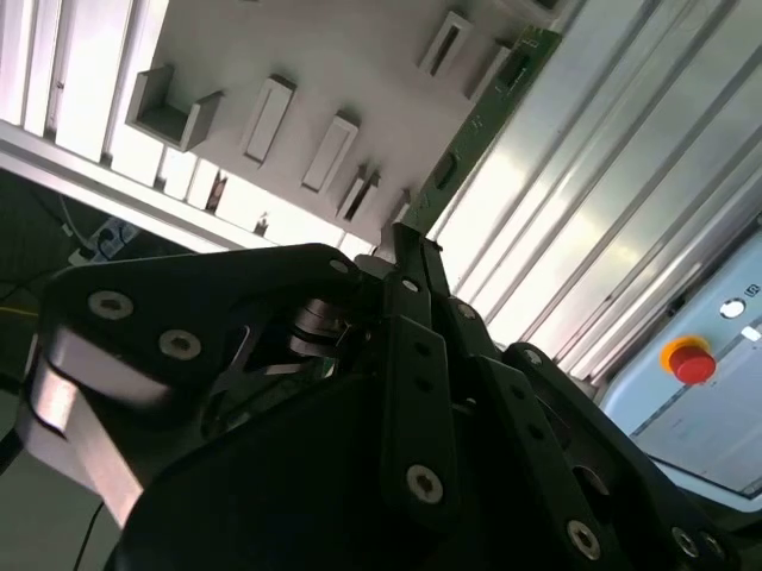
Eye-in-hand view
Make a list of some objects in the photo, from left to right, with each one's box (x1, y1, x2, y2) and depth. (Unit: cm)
1. blue control panel: [601, 234, 762, 512]; 42.0 cm
2. red emergency stop button: [669, 345, 716, 385]; 35.2 cm

